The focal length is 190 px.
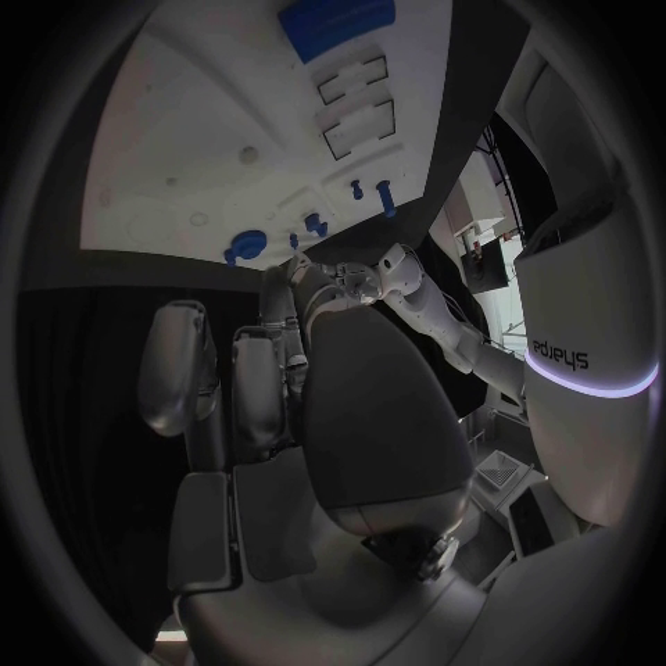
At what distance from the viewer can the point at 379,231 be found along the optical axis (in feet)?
1.446

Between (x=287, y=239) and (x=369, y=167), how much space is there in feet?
0.610

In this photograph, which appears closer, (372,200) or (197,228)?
(197,228)

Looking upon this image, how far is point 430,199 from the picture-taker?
333 millimetres

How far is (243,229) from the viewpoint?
0.822 ft

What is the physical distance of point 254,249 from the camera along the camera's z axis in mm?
284

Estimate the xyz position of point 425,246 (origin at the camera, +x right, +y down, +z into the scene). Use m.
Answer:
(0.773, -0.547, 1.314)

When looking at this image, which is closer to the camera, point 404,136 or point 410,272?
point 404,136

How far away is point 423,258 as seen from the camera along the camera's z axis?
1.319 meters

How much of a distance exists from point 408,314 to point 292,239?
1.145ft

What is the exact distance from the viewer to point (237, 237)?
0.258 m

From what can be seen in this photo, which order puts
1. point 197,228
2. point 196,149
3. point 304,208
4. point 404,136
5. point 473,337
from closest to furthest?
1. point 196,149
2. point 404,136
3. point 197,228
4. point 304,208
5. point 473,337

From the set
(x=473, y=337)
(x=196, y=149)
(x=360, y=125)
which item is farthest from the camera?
(x=473, y=337)

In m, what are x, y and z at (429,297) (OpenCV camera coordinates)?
(0.279, -0.076, 0.468)

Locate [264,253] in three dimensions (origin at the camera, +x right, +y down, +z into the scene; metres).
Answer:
(-0.128, -0.127, 0.352)

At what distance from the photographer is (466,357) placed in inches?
20.05

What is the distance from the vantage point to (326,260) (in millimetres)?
526

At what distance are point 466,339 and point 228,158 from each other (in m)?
0.683

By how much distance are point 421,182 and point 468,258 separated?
5.762 ft

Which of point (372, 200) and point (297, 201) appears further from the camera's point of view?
point (372, 200)

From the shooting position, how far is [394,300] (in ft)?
1.551

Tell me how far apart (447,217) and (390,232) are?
1503 mm

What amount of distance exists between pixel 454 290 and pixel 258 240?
5.348ft
